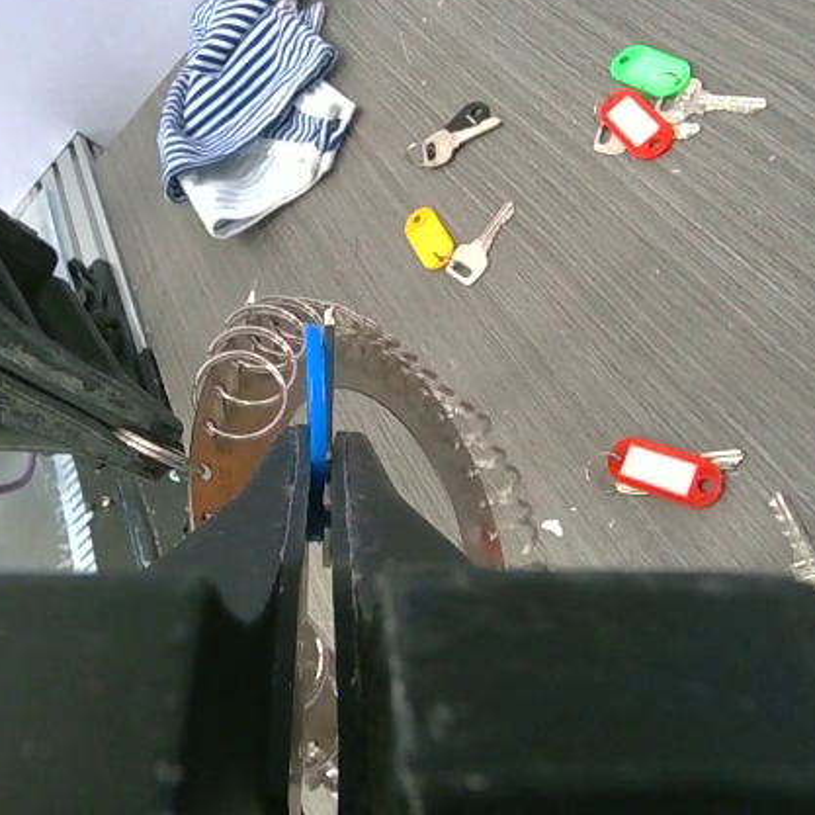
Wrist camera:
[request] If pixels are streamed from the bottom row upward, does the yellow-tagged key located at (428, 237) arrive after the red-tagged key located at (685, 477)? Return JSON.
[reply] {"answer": "yes"}
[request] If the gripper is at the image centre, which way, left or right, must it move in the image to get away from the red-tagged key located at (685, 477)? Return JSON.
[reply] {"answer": "left"}
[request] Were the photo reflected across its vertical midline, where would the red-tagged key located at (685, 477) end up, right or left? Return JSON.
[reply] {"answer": "left"}
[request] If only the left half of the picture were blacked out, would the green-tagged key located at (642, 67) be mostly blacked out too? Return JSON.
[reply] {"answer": "no"}
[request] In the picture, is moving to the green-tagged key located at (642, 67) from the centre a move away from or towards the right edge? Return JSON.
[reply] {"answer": "towards"}
